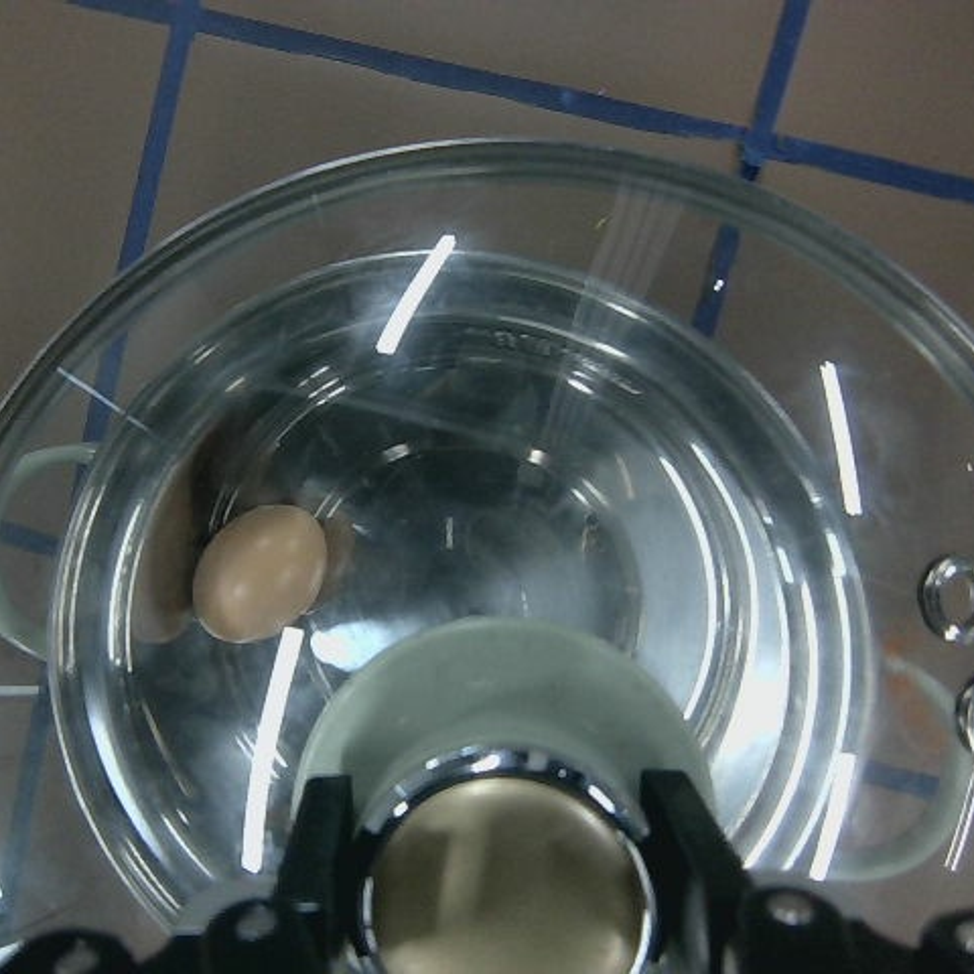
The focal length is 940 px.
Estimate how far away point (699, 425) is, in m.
0.260
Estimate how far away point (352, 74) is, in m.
0.396
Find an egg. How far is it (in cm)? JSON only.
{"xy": [260, 573], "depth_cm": 29.3}
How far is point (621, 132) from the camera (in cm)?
38.6
